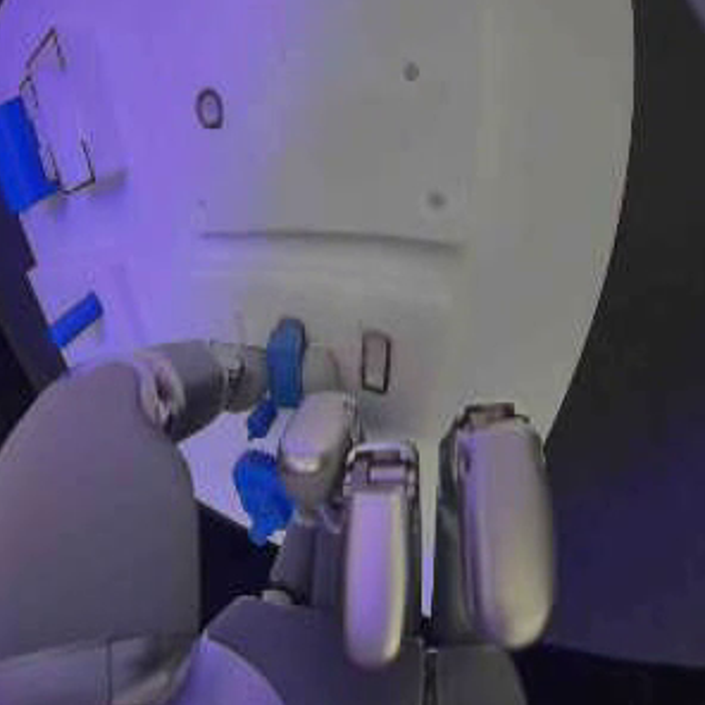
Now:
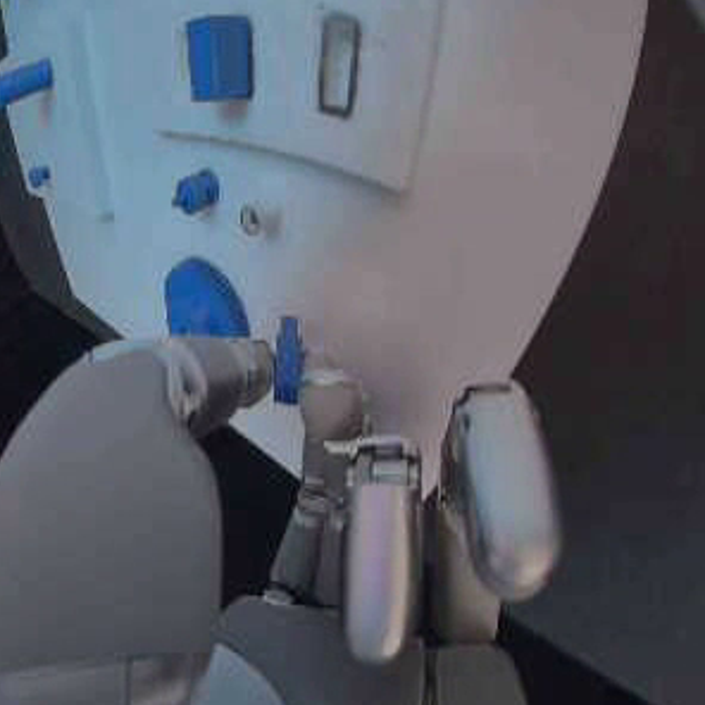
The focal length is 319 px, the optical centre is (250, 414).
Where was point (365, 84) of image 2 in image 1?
[397, 367]
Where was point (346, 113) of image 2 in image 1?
[383, 386]
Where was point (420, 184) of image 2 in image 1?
[438, 421]
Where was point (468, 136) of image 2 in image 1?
[471, 391]
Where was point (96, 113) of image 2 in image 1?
[144, 337]
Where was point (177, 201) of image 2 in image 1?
[247, 435]
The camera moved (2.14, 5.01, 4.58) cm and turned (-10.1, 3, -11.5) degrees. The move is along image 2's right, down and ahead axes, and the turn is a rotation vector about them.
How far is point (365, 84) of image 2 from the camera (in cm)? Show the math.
In image 1: (397, 367)
Lens distortion: too large to triangulate
Depth by eye: about 6.7 cm
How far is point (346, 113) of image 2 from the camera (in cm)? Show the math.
In image 1: (383, 386)
Lens distortion: too large to triangulate
Depth by eye: about 7.4 cm
